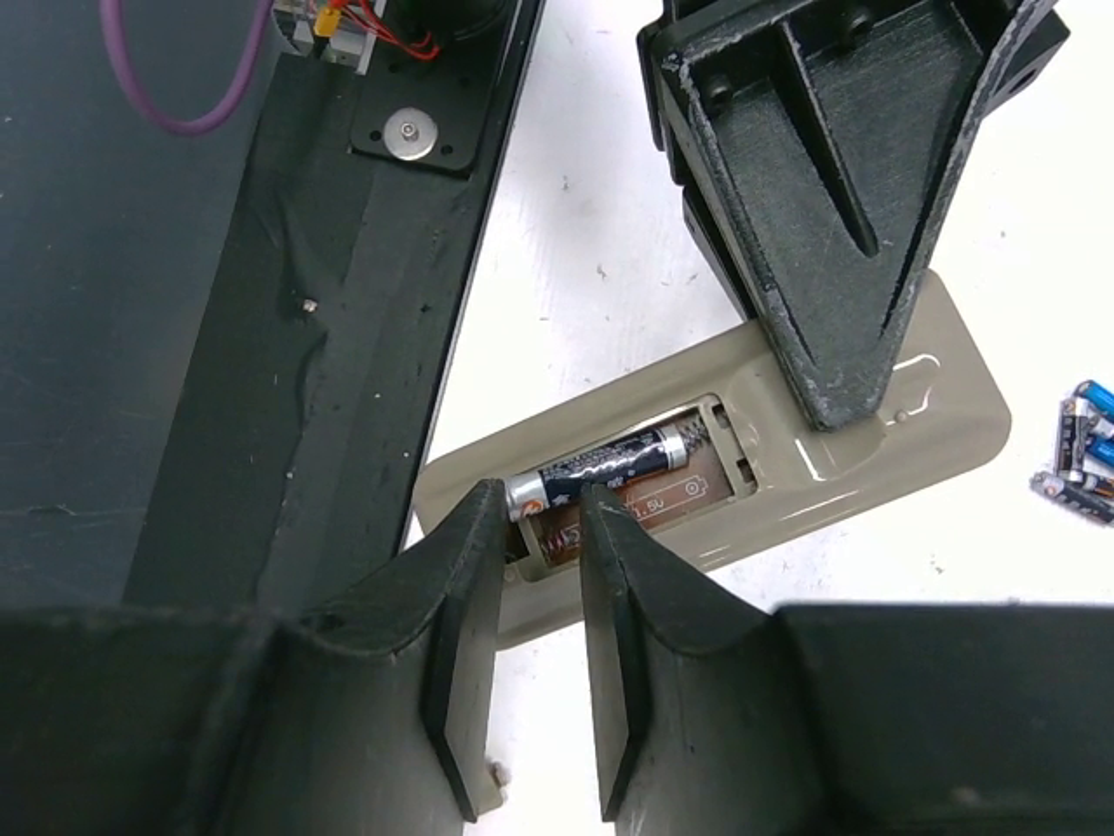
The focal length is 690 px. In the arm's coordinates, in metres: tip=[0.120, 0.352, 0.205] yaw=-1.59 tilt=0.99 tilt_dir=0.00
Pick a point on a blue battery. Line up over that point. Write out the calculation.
Blue battery: pixel (1088, 391)
Going straight down, the gripper lands at: (540, 502)
Offset right in the image ≈ 0.269 m
Offset up in the image ≈ 0.056 m
Image right, in the arm's axes = (cos(yaw), sin(yaw)) = (cos(-1.59), sin(-1.59)) = (-0.019, -1.000)
Image up, in the arm's axes = (-sin(yaw), cos(yaw)) = (1.000, -0.019)
Move = offset right × image right + offset up × image up = 0.269 × (-0.019, -1.000) + 0.056 × (1.000, -0.019) = (0.051, -0.270) m
Goal = tip + move = (0.120, 0.352) + (0.051, -0.270) = (0.171, 0.082) m
Length of the move = √(0.051² + (-0.270)²) = 0.275 m
Lined up before moving (within 0.02 m)? 0.275 ≥ 0.02, so no
